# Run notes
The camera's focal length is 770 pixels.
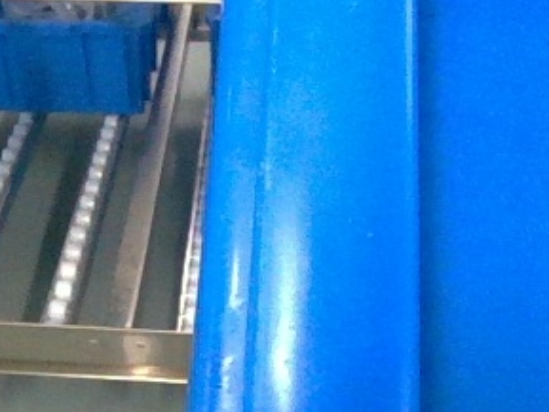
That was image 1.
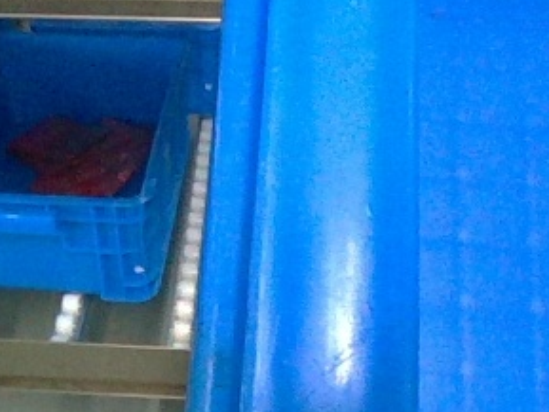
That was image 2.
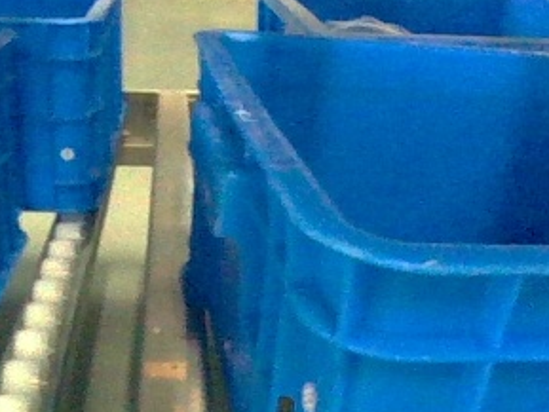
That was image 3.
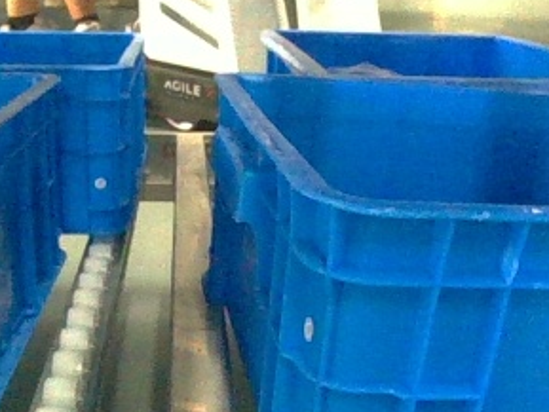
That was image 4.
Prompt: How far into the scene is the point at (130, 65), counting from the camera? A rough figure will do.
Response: 73 centimeters.

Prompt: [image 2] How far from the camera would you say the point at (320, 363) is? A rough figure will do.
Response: 7 centimeters.

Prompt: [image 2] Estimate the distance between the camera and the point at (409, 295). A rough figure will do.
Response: 7 centimeters.

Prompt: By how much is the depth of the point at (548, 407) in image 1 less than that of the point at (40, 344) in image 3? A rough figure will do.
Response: 25 centimeters.

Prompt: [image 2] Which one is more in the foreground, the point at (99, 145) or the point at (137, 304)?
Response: The point at (137, 304).

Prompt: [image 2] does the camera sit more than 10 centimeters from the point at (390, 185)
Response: No.

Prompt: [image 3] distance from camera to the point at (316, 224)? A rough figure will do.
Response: 19 centimeters.

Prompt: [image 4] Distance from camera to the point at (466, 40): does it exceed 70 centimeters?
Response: Yes.

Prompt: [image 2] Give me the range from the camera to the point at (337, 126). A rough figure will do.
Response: 8 centimeters.

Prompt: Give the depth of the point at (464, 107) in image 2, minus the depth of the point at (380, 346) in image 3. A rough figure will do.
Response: 9 centimeters.

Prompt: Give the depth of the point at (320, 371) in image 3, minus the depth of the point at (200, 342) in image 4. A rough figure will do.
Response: -31 centimeters.

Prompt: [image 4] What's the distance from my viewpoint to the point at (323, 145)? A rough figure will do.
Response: 62 centimeters.

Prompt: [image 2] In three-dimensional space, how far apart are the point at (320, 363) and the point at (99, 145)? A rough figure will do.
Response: 109 centimeters.

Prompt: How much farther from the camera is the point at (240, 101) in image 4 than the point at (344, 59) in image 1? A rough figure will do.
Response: 39 centimeters.

